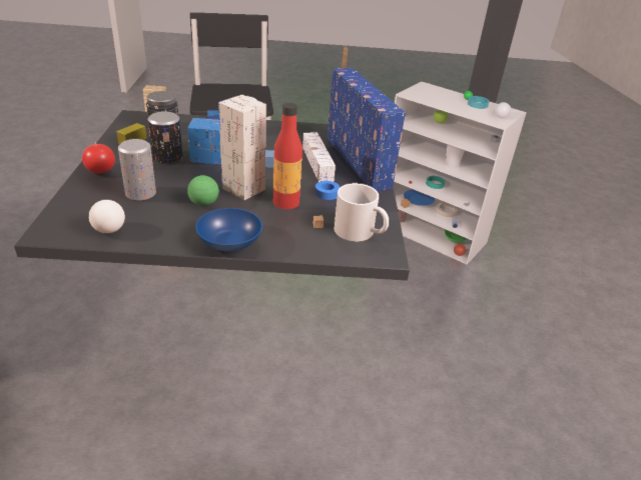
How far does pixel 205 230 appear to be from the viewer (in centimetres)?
110.6

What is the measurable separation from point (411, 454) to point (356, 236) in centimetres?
101.0

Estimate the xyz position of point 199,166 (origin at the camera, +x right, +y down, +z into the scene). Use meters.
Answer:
(-0.300, -0.183, 1.356)

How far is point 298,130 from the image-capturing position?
1570 mm

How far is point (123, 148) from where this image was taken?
1.145 m

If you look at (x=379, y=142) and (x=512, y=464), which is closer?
(x=379, y=142)

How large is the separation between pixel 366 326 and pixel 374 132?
1.199 m

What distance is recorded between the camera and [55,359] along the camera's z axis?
6.654 ft

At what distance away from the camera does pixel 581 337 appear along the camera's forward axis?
2318 millimetres

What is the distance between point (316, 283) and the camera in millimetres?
2488

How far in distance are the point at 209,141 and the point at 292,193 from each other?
0.283 meters

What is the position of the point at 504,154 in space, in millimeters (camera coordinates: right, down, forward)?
(812, -378, 2414)

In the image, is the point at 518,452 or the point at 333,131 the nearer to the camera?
the point at 333,131

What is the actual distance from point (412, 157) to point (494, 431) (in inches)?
51.23

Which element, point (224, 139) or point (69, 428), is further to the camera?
point (69, 428)

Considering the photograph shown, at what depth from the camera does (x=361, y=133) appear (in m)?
1.320

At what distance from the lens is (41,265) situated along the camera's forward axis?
245.8 cm
